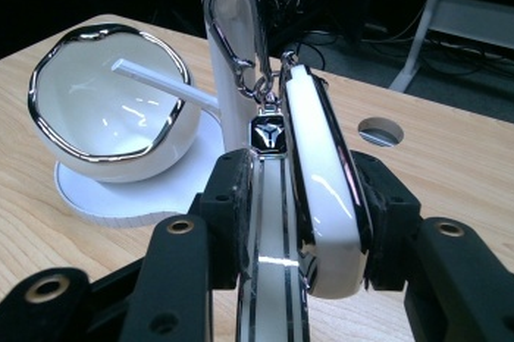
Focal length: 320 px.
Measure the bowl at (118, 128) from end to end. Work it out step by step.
True span ≈ 13.2 cm
Endpoints: (56, 45), (173, 162)
Span in pixels = √((173 - 56)² + (162 - 45)²) = 165 px
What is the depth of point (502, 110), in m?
1.40
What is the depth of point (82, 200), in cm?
28.0
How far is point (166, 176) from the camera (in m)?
0.30
